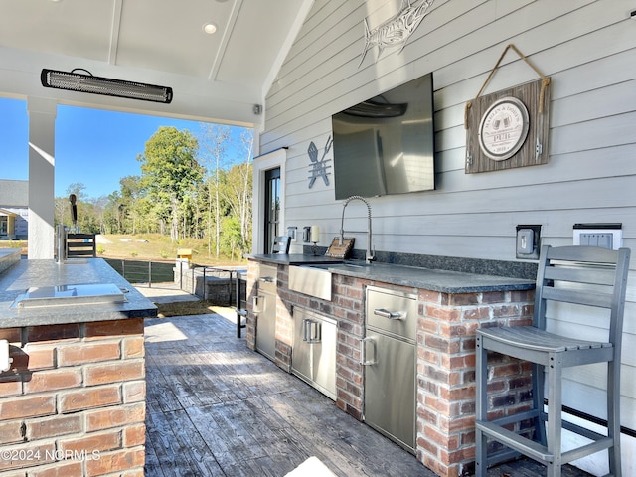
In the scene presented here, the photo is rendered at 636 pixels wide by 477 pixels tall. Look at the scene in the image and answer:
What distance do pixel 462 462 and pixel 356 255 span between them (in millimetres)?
2037

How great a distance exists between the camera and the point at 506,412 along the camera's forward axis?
2.20 meters

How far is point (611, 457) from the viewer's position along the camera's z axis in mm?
1907

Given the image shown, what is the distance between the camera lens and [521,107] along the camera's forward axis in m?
2.38

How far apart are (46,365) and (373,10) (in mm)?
3601

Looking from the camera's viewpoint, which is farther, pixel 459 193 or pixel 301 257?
pixel 301 257

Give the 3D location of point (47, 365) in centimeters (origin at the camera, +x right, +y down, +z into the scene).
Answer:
(-73, 34, 121)

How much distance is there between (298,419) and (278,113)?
3.92m

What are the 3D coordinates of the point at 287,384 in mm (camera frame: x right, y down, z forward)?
(-231, 1109, 3387)

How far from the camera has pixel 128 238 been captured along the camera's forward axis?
11.9 metres

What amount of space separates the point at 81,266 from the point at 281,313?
1685mm

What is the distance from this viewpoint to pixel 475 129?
2656 mm

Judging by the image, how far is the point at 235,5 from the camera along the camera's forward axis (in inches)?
187

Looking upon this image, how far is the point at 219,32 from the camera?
199 inches

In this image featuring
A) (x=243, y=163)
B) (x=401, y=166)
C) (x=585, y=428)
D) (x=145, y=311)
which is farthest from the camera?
(x=243, y=163)

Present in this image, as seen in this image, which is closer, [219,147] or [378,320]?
[378,320]

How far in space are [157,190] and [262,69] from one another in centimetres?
760

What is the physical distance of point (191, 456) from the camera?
89.4 inches

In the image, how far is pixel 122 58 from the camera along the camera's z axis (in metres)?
5.11

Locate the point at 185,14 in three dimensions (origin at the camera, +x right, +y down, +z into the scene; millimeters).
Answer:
(-1429, -2414, 4789)

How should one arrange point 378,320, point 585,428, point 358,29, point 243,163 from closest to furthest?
point 585,428, point 378,320, point 358,29, point 243,163

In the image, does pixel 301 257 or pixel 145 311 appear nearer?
pixel 145 311

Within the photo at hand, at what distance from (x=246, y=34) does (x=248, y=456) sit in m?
4.56
